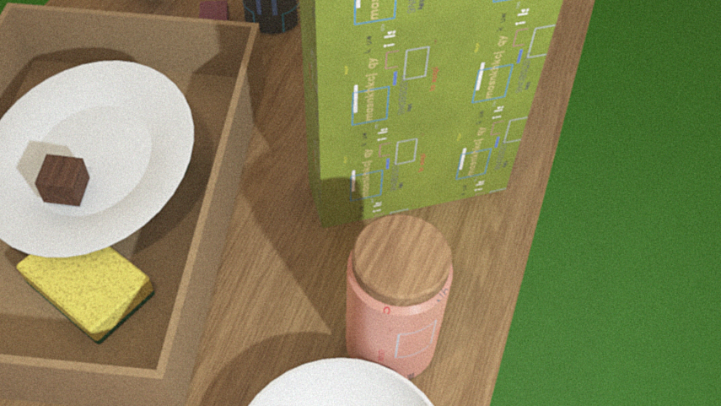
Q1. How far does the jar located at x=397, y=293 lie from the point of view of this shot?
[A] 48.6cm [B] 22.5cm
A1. [A]

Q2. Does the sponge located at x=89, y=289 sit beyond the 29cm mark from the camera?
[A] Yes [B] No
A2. [A]

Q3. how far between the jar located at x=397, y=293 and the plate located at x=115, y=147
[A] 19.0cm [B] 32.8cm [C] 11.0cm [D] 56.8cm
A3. [B]

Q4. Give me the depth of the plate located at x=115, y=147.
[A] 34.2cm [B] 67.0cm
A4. [B]

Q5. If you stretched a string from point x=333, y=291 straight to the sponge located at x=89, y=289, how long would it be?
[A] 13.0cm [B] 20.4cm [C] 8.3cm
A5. [B]

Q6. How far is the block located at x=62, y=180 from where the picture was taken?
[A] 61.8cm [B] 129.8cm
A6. [A]

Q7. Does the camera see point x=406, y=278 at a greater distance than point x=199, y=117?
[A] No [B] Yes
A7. [A]

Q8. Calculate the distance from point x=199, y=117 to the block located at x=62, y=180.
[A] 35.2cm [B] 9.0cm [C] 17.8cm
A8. [C]

